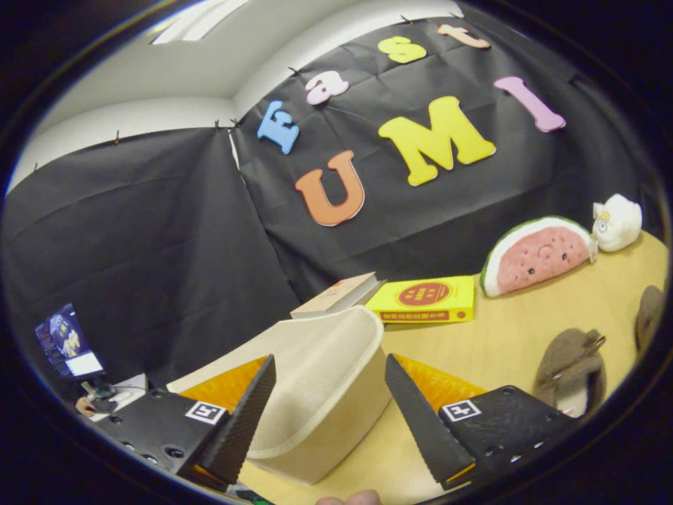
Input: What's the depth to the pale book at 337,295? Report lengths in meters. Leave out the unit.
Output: 0.636
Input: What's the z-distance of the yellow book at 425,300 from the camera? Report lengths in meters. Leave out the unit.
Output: 0.471
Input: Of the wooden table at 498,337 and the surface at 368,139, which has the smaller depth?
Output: wooden table at 498,337
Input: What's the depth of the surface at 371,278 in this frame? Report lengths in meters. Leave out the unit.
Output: 0.715
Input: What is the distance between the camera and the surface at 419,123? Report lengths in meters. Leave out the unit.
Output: 0.674
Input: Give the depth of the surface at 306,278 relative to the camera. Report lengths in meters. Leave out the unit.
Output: 1.162
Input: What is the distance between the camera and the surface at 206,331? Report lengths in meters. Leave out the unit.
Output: 0.880
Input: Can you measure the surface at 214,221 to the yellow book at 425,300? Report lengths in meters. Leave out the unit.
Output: 1.045
